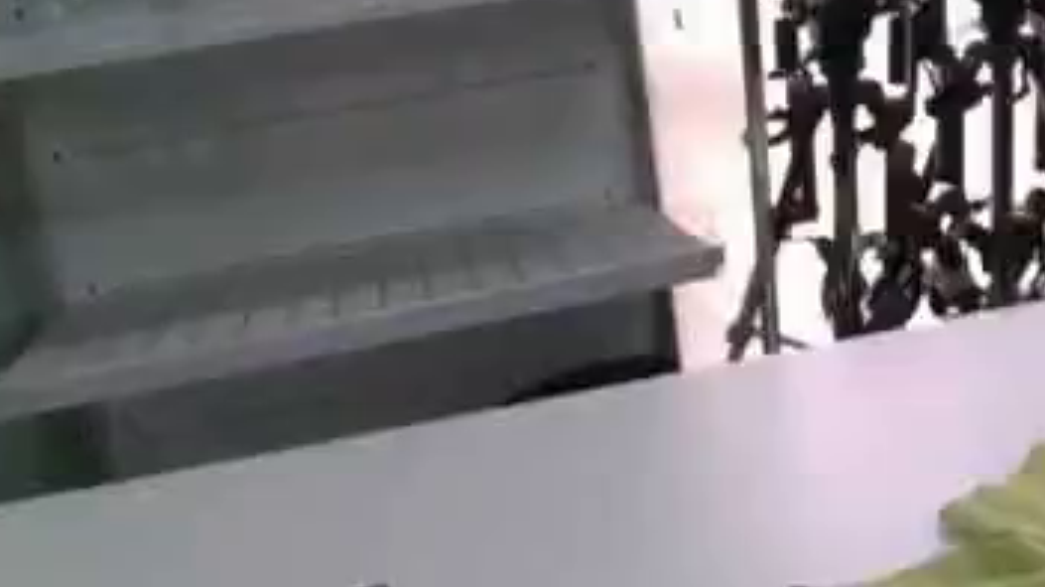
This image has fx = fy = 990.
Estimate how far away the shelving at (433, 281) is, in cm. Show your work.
Physical size ≈ 86.5 cm
Endpoints: (11, 366), (683, 232)
Apparent size = √((683 − 11)² + (366 − 232)²) = 685 px
Depth = focal length × physical size / apparent size = 990 × 86.5 / 685 = 125.0 cm
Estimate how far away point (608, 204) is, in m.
1.52
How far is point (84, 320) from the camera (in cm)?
134.1
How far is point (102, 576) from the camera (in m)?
0.53
